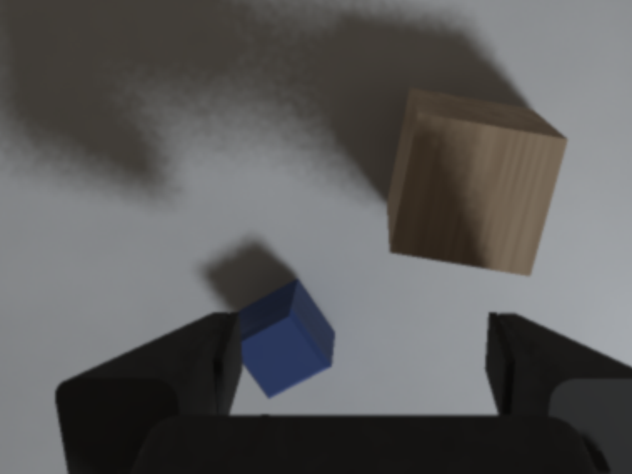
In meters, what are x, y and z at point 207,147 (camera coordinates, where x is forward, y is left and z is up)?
(0.206, 0.033, 0.027)

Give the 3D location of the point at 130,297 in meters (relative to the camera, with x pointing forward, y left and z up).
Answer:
(0.227, 0.061, -0.020)

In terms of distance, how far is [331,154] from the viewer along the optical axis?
0.667 feet

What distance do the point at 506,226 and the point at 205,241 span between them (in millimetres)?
97

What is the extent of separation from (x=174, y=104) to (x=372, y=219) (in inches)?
2.76

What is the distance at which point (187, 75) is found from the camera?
19.8cm

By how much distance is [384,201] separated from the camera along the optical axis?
0.208 meters

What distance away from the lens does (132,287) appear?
22.6cm

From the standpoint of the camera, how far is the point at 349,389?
0.234m

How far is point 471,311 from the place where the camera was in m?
0.220

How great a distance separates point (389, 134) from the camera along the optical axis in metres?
0.200

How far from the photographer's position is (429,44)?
189mm

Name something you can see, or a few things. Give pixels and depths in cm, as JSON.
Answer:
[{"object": "block", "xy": [285, 339], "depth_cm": 20.2}, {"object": "cube", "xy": [472, 182], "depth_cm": 16.5}]
